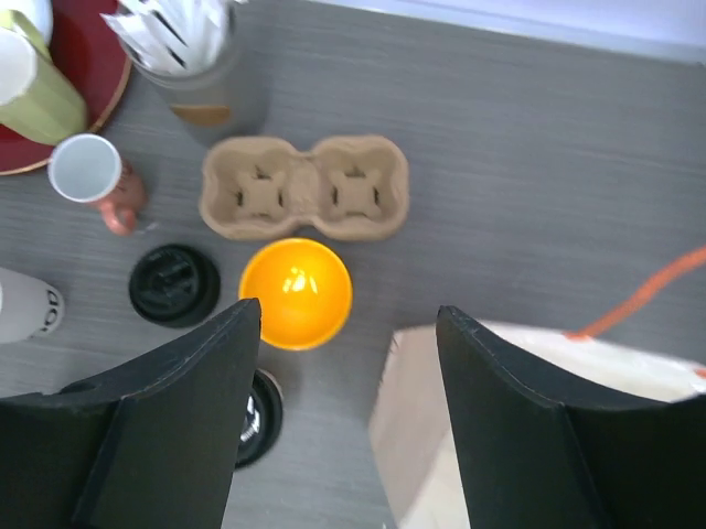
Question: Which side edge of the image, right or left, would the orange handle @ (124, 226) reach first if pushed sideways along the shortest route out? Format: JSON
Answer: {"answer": "left"}

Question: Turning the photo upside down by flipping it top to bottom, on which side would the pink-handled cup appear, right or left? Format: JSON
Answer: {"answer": "left"}

